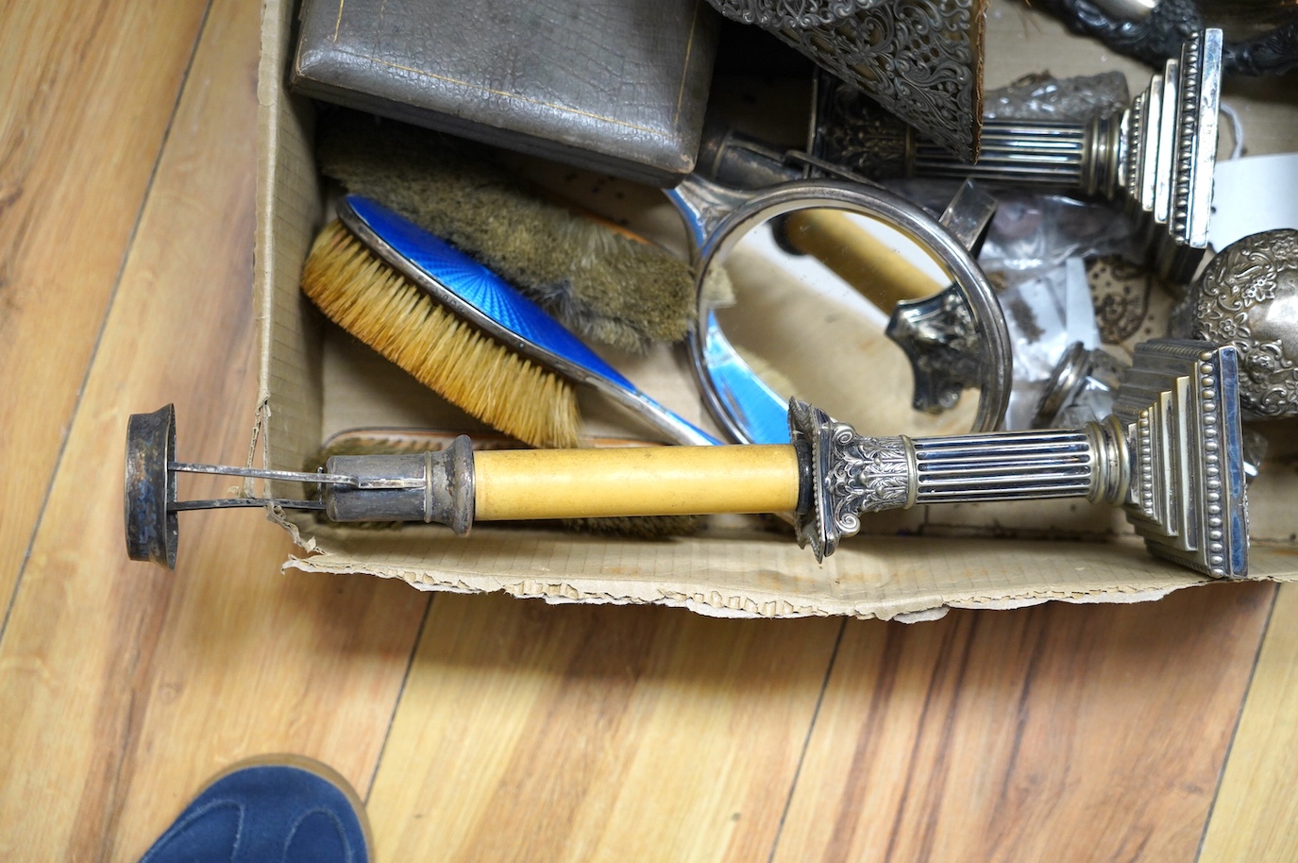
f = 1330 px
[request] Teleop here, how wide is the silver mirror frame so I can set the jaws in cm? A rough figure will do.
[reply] approximately 14 centimeters
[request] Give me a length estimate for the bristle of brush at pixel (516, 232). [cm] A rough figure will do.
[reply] approximately 16 centimeters
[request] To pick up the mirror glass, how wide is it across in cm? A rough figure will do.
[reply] approximately 12 centimeters
